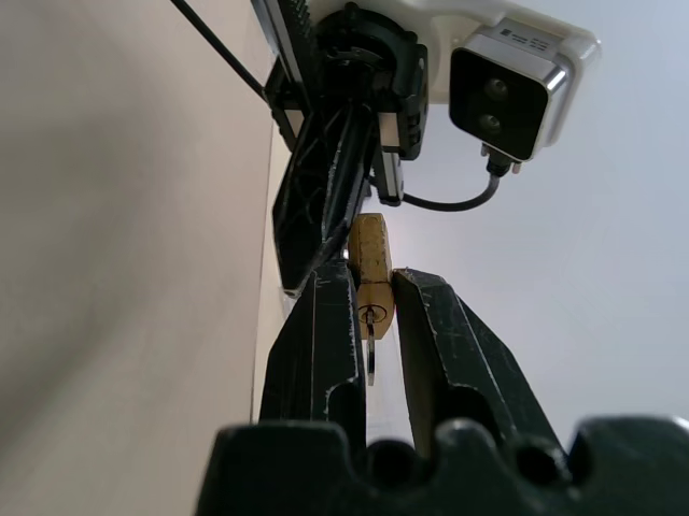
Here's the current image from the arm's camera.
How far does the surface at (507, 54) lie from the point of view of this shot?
Depth: 14.0 cm.
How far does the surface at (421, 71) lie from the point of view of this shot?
Depth: 14.9 cm.
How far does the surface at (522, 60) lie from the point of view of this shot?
Depth: 13.9 cm.
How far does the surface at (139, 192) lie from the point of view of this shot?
Depth: 24.2 cm.
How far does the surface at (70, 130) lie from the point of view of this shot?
Depth: 19.6 cm.
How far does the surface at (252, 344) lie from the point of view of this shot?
Depth: 36.8 cm.
